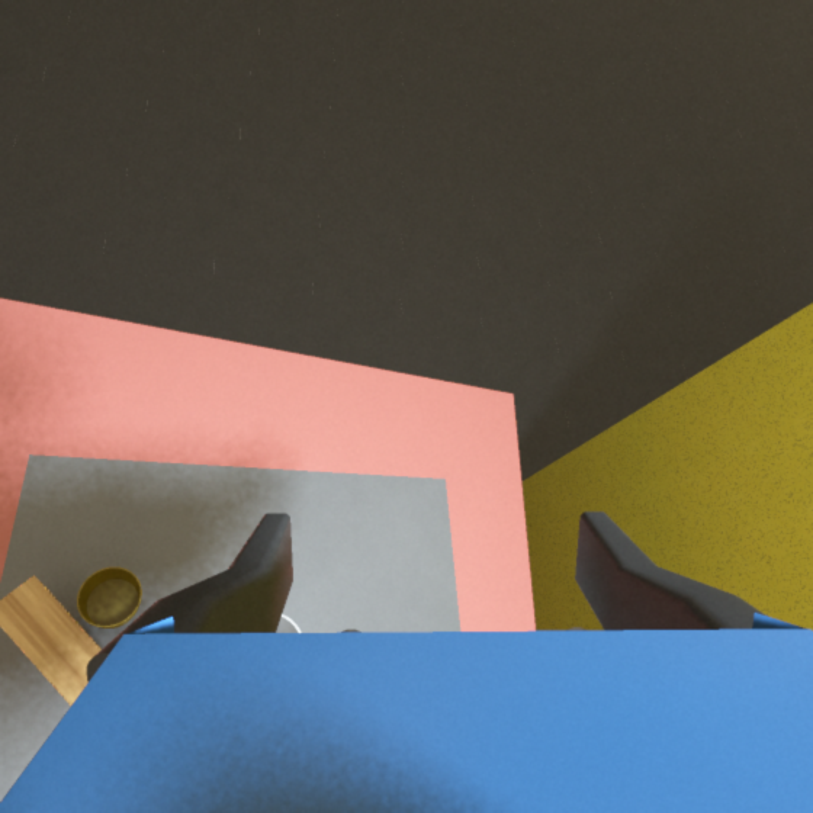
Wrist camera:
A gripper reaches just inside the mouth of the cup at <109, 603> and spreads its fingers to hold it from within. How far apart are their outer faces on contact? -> 0.045 m
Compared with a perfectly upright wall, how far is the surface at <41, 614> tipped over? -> 90 degrees
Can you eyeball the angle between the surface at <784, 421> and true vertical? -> 0 degrees
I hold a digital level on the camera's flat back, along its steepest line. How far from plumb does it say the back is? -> 57 degrees
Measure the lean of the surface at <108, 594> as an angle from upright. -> 90 degrees
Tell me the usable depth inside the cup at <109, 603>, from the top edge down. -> 0.036 m
